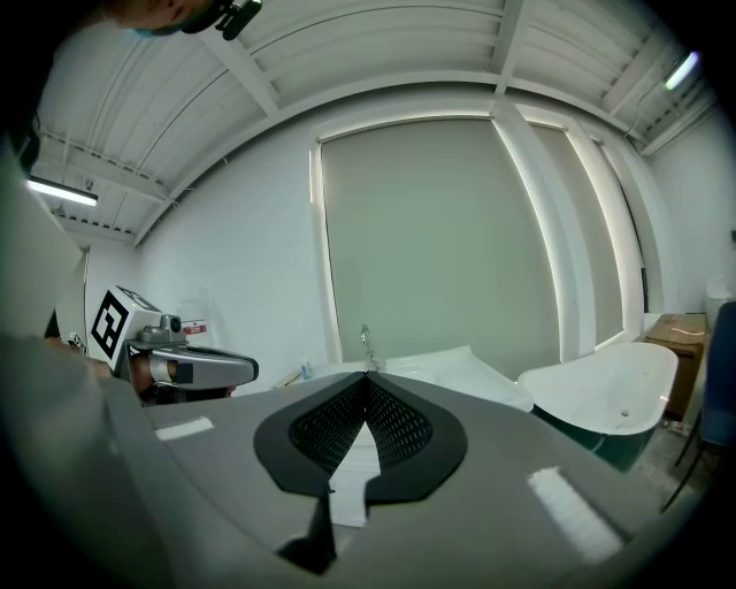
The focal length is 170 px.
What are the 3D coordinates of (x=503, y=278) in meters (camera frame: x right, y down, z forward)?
(0.849, -0.069, 0.947)

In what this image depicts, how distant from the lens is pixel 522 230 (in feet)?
3.066

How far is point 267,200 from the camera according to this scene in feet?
3.573

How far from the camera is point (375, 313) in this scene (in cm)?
106.7

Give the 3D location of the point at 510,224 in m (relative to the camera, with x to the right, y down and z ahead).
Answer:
(0.953, -0.440, 0.952)

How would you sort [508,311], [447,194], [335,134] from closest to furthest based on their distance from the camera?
1. [508,311]
2. [447,194]
3. [335,134]

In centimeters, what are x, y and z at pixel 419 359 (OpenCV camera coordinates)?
(25.8, 36.1, 84.9)

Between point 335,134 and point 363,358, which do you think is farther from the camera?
point 335,134

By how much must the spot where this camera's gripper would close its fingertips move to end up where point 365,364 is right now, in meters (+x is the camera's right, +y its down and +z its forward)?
(-0.015, 0.341, 0.775)

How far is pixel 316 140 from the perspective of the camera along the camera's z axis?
1.185m

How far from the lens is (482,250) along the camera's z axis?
3.213ft

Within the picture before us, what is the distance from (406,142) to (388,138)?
15.2cm

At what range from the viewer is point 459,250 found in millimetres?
1005

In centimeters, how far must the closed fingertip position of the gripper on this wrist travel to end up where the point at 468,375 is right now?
74.7

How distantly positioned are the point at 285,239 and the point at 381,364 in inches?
36.59

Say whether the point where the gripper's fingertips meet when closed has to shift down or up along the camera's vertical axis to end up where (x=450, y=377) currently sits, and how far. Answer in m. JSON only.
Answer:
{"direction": "down", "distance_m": 0.326}

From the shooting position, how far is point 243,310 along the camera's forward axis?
1.073m

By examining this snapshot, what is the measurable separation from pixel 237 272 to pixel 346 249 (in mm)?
833

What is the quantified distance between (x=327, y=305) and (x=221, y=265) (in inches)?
38.40

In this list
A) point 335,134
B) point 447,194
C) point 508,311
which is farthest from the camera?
point 335,134

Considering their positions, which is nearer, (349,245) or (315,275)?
(315,275)

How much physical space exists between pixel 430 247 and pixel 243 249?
1312 mm

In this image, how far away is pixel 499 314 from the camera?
938 mm

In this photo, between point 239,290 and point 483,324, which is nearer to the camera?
point 483,324

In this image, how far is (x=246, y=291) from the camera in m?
1.074

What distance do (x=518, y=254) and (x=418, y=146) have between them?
1.068 m

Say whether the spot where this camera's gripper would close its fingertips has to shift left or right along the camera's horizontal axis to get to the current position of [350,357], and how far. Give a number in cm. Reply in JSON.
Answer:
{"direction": "left", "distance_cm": 11.6}
